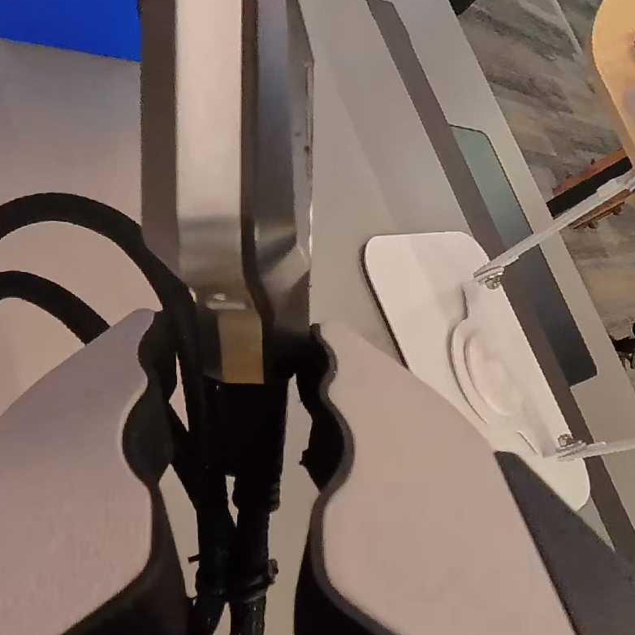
point (203, 538) depth (from camera):
12.4 centimeters.
point (326, 65) z-depth:
51.7 centimeters.
depth of point (293, 161):
9.3 centimeters.
point (628, 532)–point (203, 538) distance:
50.9 centimeters.
point (628, 532) depth from viewpoint:
53.9 centimeters.
estimated depth of point (339, 582):
7.1 centimeters.
